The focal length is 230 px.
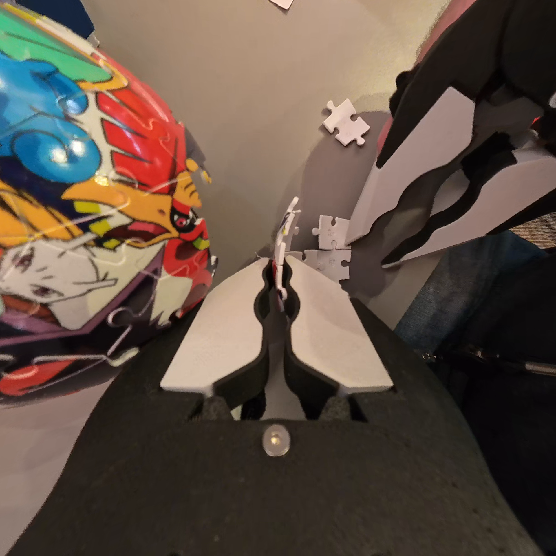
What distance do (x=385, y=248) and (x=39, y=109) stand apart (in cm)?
20.1

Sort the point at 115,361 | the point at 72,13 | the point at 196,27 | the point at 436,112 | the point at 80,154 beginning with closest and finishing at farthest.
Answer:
the point at 80,154 → the point at 115,361 → the point at 436,112 → the point at 72,13 → the point at 196,27

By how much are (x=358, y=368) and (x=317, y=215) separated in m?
0.140

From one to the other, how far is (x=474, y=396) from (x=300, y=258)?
0.589ft

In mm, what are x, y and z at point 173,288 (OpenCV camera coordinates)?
(-33, 3, 73)

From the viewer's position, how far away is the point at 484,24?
0.082 meters

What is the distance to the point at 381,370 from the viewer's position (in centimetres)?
6.7

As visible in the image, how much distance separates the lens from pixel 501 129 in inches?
6.92

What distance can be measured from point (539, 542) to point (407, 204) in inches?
8.72

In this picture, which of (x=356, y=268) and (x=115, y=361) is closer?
(x=115, y=361)

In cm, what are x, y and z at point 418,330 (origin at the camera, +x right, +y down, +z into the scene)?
(14.9, 5.6, 24.7)

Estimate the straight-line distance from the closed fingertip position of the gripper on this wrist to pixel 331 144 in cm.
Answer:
11.2

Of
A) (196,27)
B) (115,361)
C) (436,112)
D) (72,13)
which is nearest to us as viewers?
(115,361)

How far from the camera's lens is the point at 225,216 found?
17.4cm

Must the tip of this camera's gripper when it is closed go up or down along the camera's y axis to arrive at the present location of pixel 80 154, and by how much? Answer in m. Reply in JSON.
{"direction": "up", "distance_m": 0.016}

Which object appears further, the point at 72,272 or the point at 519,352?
the point at 519,352

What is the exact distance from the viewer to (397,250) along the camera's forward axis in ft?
0.563

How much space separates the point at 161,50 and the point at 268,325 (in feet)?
0.696

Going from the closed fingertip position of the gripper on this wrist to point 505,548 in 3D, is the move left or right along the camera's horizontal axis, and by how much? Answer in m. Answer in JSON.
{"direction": "right", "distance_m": 0.037}

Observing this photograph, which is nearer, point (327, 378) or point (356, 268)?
point (327, 378)

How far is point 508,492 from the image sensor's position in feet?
0.480

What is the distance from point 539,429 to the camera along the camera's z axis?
0.145 metres

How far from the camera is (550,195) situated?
111 millimetres

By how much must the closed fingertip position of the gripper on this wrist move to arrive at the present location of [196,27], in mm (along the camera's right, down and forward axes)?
(-59, -169, 25)

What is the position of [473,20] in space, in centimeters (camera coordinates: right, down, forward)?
(6.9, -9.1, 8.3)

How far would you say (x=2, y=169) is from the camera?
43mm

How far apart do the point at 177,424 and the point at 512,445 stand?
21.5 cm
